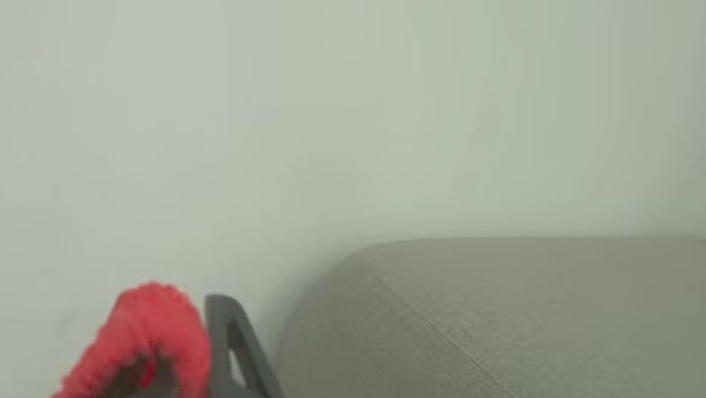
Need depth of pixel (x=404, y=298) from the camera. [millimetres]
647 millimetres
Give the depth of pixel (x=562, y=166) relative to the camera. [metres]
0.960 metres
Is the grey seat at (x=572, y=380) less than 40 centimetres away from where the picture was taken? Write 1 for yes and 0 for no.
0
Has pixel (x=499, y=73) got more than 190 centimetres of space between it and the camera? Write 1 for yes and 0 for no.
0
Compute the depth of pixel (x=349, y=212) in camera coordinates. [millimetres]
759 millimetres
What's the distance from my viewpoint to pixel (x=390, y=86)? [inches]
27.1 inches
